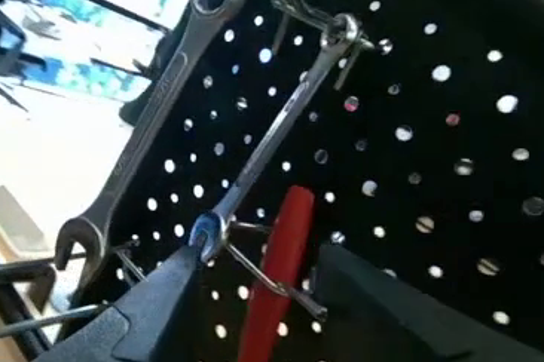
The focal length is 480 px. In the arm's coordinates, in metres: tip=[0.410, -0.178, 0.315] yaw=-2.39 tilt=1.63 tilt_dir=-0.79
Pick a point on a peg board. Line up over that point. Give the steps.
Peg board: at (506, 137)
Where the gripper would land: below the picture
Gap right in the picture ≈ 0.071 m
Gap up in the picture ≈ 0.063 m
Picture right, in the arm's axes = (cos(yaw), sin(yaw)) = (cos(-2.39), sin(-2.39)) = (-0.731, -0.683)
Picture up, in the arm's axes = (-sin(yaw), cos(yaw)) = (0.683, -0.731)
Move = gap right × picture right + gap up × picture up = 0.071 × (-0.731, -0.683) + 0.063 × (0.683, -0.731) = (-0.009, -0.095) m
Goal = tip + move = (0.410, -0.178) + (-0.009, -0.095) = (0.401, -0.273) m
Length of the move = √((-0.009)² + (-0.095)²) = 0.095 m
Lined up already (within 0.02 m)? 0.095 ≥ 0.02, so no
